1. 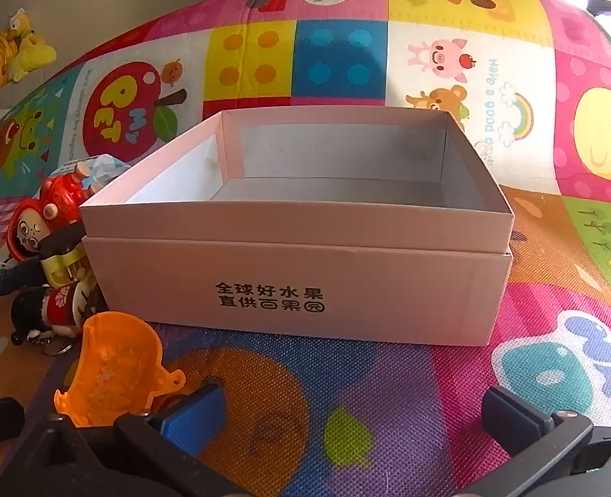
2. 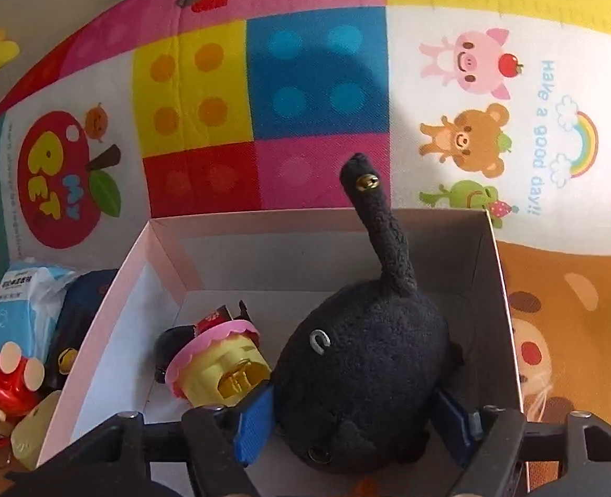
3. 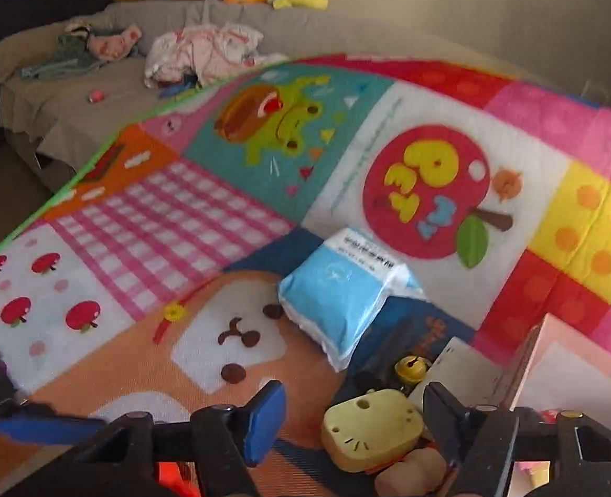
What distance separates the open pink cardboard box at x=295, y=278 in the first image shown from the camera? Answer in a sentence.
Seen from the camera, the open pink cardboard box at x=295, y=278 in the first image shown lies at a depth of 0.161 meters.

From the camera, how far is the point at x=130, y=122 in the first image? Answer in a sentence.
Relative to the camera, the point at x=130, y=122 in the first image sits at a depth of 0.420 meters.

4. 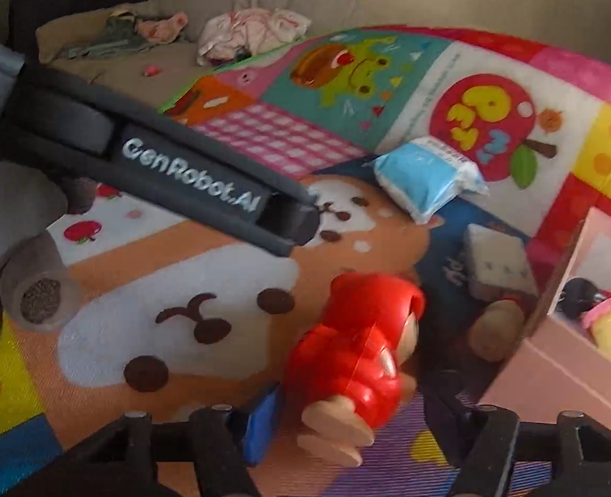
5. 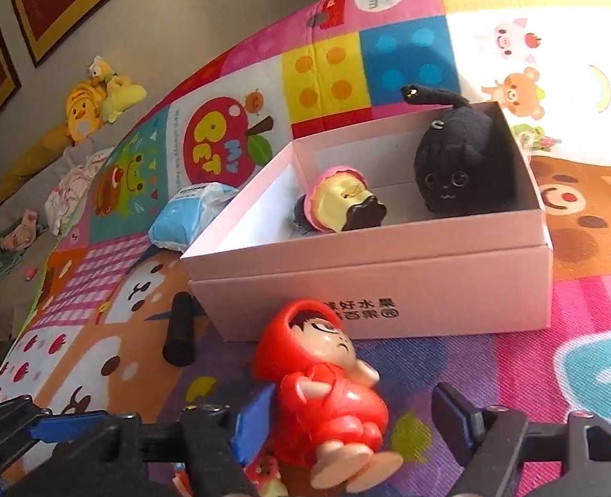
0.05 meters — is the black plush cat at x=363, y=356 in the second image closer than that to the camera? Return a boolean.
false

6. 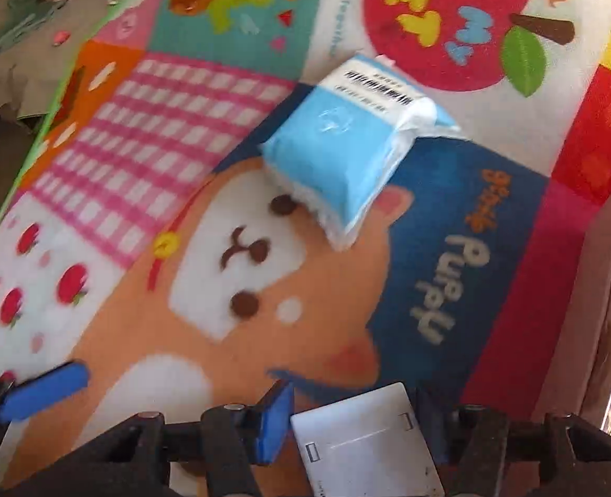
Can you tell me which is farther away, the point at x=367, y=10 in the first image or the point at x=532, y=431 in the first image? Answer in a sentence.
Measured from the camera, the farther of the point at x=367, y=10 in the first image and the point at x=532, y=431 in the first image is the point at x=367, y=10 in the first image.

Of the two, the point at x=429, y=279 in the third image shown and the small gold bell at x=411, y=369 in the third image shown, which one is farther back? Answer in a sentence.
For the point at x=429, y=279 in the third image shown versus the small gold bell at x=411, y=369 in the third image shown, the deeper object is the point at x=429, y=279 in the third image shown.

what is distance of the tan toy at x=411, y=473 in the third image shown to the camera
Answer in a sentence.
The tan toy at x=411, y=473 in the third image shown has a depth from the camera of 0.178 meters.

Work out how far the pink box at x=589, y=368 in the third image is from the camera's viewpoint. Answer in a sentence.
Relative to the camera, the pink box at x=589, y=368 in the third image sits at a depth of 0.214 meters.

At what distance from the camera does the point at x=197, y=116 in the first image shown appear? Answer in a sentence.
Seen from the camera, the point at x=197, y=116 in the first image shown lies at a depth of 0.413 meters.

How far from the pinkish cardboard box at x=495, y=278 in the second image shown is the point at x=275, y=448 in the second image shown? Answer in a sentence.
The distance separating the point at x=275, y=448 in the second image shown and the pinkish cardboard box at x=495, y=278 in the second image shown is roughly 0.135 meters.

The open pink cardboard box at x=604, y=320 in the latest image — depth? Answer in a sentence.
The range from the camera to the open pink cardboard box at x=604, y=320 in the latest image is 0.120 meters.

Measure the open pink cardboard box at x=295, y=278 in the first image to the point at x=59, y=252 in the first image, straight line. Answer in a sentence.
The direct distance between the open pink cardboard box at x=295, y=278 in the first image and the point at x=59, y=252 in the first image works out to 0.143 meters.

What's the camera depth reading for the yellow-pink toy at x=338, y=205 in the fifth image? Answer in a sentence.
The z-distance from the camera to the yellow-pink toy at x=338, y=205 in the fifth image is 0.280 meters.

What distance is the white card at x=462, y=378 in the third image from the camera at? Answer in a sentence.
From where the picture was taken, the white card at x=462, y=378 in the third image is about 0.240 meters away.

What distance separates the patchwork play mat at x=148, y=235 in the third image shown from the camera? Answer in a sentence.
The patchwork play mat at x=148, y=235 in the third image shown appears at a camera distance of 0.351 meters.

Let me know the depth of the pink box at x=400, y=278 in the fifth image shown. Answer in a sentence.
Measured from the camera, the pink box at x=400, y=278 in the fifth image shown is 0.177 meters away.

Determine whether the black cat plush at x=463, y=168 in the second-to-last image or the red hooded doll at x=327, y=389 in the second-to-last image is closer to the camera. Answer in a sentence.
In the depth comparison of the black cat plush at x=463, y=168 in the second-to-last image and the red hooded doll at x=327, y=389 in the second-to-last image, the closer one is the red hooded doll.

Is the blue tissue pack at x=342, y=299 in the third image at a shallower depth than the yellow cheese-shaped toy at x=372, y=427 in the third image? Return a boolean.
false

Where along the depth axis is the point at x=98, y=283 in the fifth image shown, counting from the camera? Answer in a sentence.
Relative to the camera, the point at x=98, y=283 in the fifth image shown sits at a depth of 0.464 meters.

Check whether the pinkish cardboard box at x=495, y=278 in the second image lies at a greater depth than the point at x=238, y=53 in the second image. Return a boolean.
false

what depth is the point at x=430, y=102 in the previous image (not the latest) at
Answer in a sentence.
From the lens, the point at x=430, y=102 in the previous image (not the latest) is about 0.290 meters away.

